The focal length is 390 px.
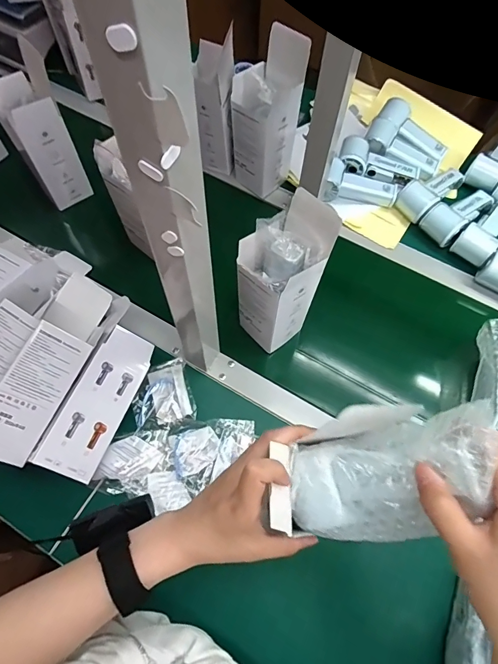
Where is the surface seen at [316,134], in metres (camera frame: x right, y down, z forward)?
(0.097, -0.283, 0.564)

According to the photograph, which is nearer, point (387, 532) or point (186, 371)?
point (387, 532)

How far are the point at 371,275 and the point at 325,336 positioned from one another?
6.36 inches

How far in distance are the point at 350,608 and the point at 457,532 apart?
32.5 centimetres

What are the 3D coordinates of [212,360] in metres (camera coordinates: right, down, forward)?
(-0.055, 0.043, 0.596)

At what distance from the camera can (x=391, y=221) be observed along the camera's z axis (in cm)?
71.9

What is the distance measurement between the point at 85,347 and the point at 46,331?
53mm

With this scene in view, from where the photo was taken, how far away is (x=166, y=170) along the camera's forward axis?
244 millimetres

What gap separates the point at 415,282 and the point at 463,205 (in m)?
0.16

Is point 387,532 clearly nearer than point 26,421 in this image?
Yes

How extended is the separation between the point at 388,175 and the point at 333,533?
64.1 cm

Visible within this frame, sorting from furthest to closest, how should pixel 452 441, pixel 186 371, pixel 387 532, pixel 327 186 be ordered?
pixel 327 186
pixel 186 371
pixel 387 532
pixel 452 441

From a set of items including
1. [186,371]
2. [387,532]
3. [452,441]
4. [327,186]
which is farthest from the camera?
[327,186]

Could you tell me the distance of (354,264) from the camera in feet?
2.72

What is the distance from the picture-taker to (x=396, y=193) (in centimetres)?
70.1

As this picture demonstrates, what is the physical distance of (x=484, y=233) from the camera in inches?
25.67

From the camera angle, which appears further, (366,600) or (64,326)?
(64,326)

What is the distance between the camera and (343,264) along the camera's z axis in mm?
840

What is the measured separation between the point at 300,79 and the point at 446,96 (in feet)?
2.66

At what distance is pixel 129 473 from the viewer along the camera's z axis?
52.1cm

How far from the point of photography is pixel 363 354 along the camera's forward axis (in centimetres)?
82.5

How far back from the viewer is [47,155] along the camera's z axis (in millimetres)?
625

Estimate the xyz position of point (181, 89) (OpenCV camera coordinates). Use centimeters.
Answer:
(-3.8, -13.6, 22.1)
